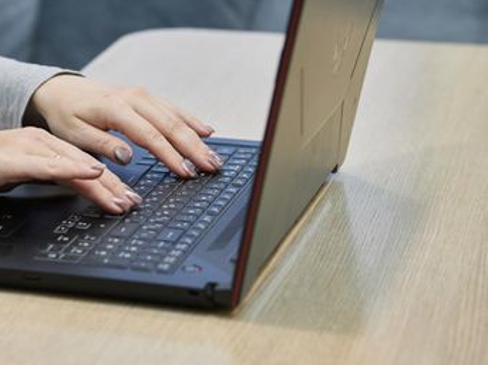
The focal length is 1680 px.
What's the range from the camera to the laptop keyboard near [152, 219]?
=> The laptop keyboard near [152, 219] sits about 1.4 m away.
If you stretched a string from the cushion near [135, 6] straight to the laptop keyboard near [152, 219], how long would it be?
=> 1.6 m or so.
